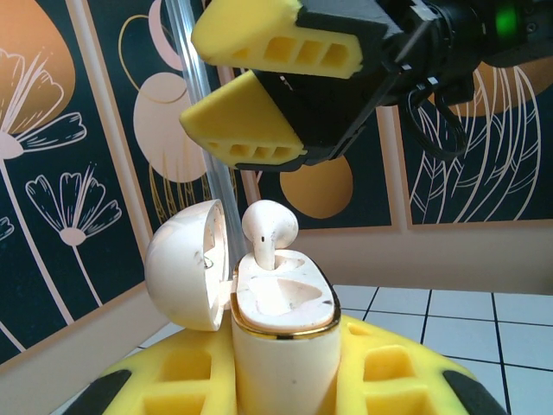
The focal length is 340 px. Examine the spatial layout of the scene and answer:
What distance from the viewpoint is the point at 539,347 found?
1.494 ft

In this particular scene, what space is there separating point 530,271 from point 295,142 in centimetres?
65.5

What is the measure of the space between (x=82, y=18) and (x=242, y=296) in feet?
2.382

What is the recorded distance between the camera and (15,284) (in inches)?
19.45

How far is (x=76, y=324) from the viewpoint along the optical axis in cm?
56.4

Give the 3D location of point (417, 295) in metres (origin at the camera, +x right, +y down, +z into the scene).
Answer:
(0.271, 0.162, 0.645)

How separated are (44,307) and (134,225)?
0.209 metres

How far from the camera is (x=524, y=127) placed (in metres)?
0.571

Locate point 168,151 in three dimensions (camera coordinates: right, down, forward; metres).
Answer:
(-0.239, -0.129, 0.765)

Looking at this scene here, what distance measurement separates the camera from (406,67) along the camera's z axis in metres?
0.174

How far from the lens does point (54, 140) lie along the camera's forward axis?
0.554m

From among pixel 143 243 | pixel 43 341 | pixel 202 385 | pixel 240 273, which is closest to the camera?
pixel 202 385

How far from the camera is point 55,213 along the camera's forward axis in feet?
1.801

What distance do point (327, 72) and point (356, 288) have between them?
0.640 m

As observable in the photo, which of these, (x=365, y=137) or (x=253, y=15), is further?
(x=365, y=137)

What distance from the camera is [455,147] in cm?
62.8

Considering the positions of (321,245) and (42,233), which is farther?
(321,245)

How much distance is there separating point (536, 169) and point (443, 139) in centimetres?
15.6

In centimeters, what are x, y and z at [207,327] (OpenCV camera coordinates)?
(-1.6, 2.9, 8.3)

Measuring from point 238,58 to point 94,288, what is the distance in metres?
0.593

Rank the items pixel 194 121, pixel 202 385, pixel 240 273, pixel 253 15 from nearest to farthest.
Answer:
pixel 202 385, pixel 240 273, pixel 253 15, pixel 194 121

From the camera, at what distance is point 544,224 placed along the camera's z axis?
0.593 metres

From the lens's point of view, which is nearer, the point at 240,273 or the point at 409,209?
the point at 240,273
